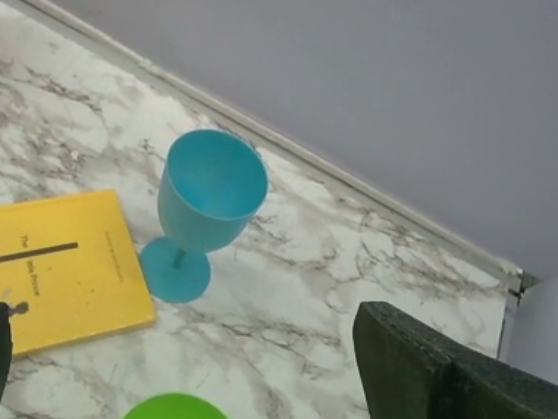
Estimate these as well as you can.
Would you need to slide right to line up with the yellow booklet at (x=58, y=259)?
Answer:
no
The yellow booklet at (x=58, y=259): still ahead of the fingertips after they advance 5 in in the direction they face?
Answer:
yes
